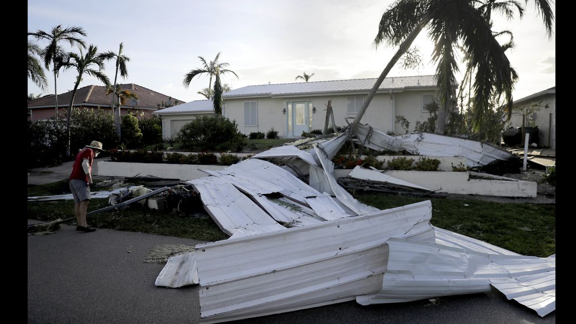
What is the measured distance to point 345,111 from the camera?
68.2ft

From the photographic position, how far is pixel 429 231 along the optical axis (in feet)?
15.0

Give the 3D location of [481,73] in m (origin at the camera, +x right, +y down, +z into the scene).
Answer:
(5.66, -2.59, 10.86)

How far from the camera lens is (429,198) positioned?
29.8 feet

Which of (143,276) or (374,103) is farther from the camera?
(374,103)

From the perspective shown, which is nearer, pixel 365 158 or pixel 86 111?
pixel 365 158

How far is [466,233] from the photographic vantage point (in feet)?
20.1

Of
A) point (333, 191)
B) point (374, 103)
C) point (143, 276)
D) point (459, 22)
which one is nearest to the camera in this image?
point (143, 276)

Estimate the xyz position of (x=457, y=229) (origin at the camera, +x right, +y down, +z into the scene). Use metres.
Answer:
(2.91, 1.15, 6.40)

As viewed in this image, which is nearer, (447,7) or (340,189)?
(340,189)

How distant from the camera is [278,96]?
70.2 ft

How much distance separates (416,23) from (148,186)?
9786 millimetres

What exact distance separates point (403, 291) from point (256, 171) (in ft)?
19.6

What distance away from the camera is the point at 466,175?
9.72 meters

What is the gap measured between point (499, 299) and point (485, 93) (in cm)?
863

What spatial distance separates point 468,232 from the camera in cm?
617

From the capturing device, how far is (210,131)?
14.9 metres

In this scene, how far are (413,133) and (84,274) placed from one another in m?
10.9

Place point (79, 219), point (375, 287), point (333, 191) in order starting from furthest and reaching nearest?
1. point (333, 191)
2. point (79, 219)
3. point (375, 287)

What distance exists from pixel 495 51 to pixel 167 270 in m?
10.7

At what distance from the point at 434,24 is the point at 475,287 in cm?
964

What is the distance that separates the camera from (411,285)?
3.60 metres

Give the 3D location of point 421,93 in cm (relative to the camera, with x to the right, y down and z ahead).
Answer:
(703, -359, 1956)
